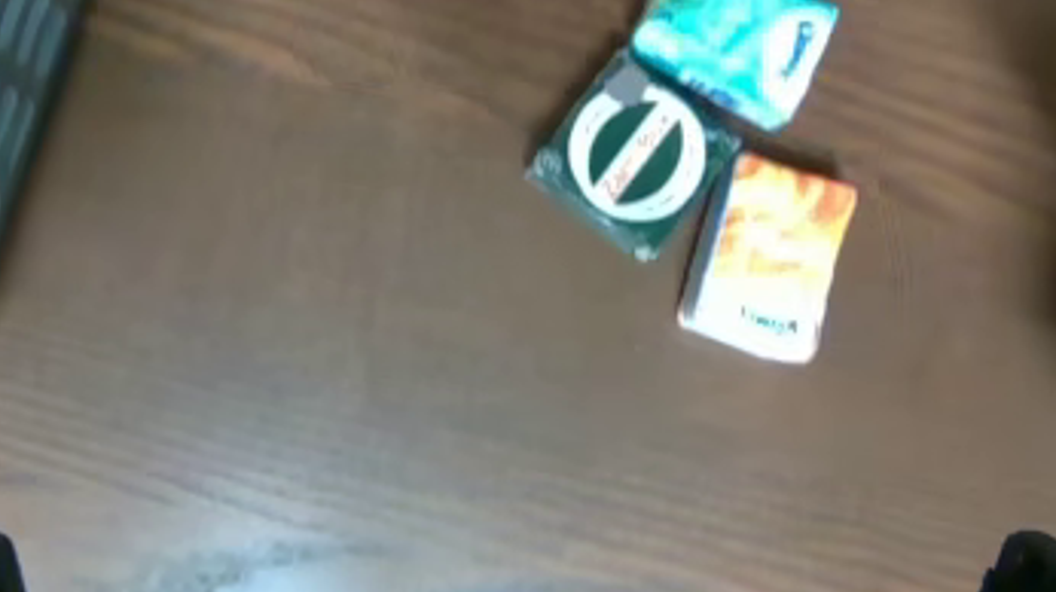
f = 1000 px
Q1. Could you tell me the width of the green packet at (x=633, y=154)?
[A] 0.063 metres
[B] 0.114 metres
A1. A

